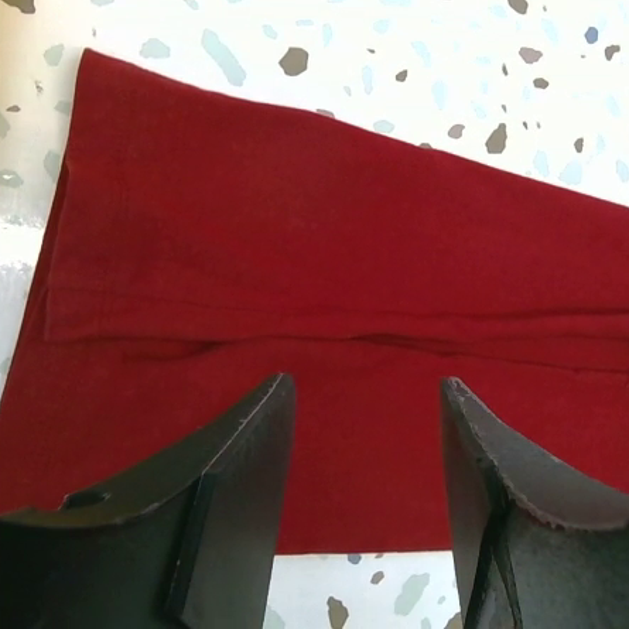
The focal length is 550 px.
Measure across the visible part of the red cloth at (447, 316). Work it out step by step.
Actual size ≈ 24.0 cm
Endpoints: (387, 550), (486, 167)
Apparent size = √((486 - 387)² + (550 - 167)²) = 396 px
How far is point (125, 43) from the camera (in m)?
0.266
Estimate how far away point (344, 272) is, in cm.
30.5
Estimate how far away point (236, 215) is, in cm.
27.9
